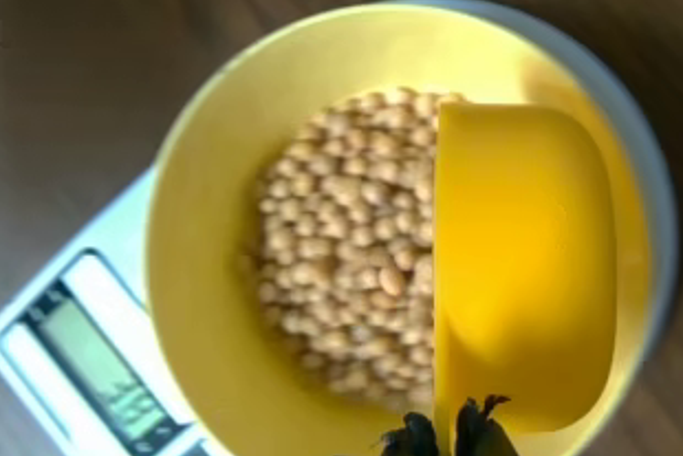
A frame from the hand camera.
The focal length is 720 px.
max dimension of the bright yellow scoop at (x=527, y=250) ... 5.4cm
more remote of the bright yellow scoop at (x=527, y=250) and the pale yellow-green bowl at (x=380, y=45) ... the pale yellow-green bowl
true width of the bright yellow scoop at (x=527, y=250) ... 2.9cm
